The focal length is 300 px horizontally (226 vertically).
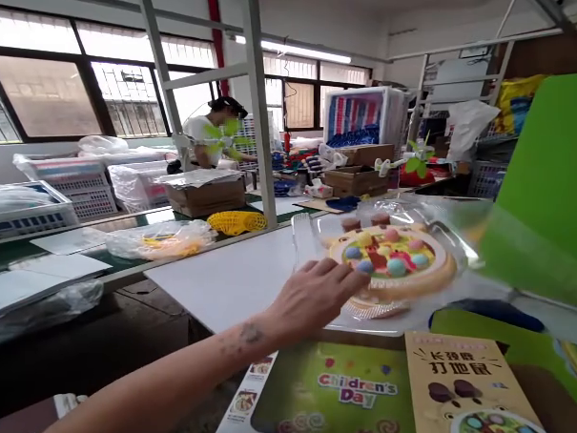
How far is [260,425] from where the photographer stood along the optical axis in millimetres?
413

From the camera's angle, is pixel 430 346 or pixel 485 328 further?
pixel 485 328

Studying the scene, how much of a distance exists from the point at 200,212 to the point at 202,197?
0.111 metres

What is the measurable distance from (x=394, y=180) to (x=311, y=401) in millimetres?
1639

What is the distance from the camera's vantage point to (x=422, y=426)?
32.8cm

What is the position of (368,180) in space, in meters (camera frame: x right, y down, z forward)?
(0.419, -0.244, 1.564)

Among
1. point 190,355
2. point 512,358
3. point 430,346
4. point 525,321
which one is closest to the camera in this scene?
point 190,355

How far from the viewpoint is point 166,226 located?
122.8 cm

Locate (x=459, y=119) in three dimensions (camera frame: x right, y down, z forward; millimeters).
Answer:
(1204, -906, 2125)

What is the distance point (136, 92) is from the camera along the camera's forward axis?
4589 mm

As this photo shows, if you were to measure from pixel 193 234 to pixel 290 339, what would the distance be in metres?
0.797

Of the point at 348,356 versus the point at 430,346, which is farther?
the point at 348,356

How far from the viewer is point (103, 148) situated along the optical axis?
373.9cm

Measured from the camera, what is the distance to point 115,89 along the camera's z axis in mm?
3914

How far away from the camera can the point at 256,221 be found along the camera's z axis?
1186 millimetres

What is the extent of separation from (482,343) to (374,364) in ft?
0.604

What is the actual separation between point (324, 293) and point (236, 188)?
1.269 m

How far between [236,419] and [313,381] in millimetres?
158

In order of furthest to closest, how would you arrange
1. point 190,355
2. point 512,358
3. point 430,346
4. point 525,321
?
1. point 525,321
2. point 512,358
3. point 430,346
4. point 190,355

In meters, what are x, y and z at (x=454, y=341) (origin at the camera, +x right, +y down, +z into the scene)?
(0.273, 0.274, 0.460)

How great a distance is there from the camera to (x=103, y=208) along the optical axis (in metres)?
3.699

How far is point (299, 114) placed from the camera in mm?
6758
